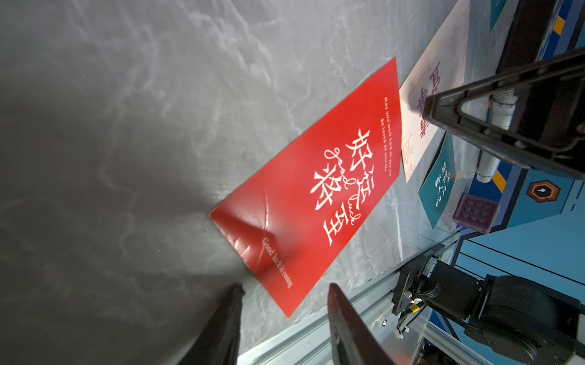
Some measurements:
> Range to the surface at column 206, row 233, in m?
~0.08m
> Camera-wise, the surface at column 434, row 89 or the surface at column 114, row 288, which is closer?
The surface at column 114, row 288
> Now determine: the surface at column 529, row 223 or the surface at column 359, row 342, which is farther from the camera?
The surface at column 529, row 223
